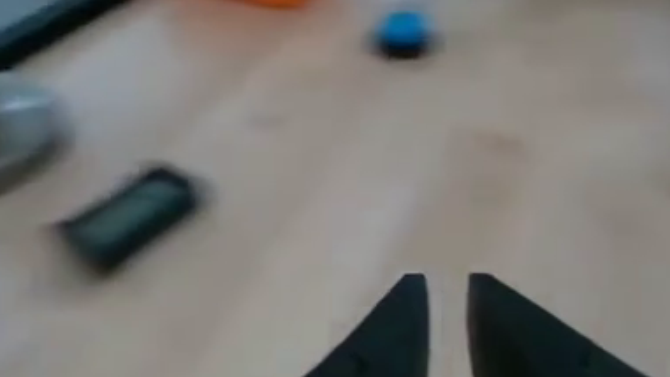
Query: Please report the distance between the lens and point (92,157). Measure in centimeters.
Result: Looks like 33.0 centimeters.
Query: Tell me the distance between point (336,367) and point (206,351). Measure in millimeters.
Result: About 171 millimeters apart.
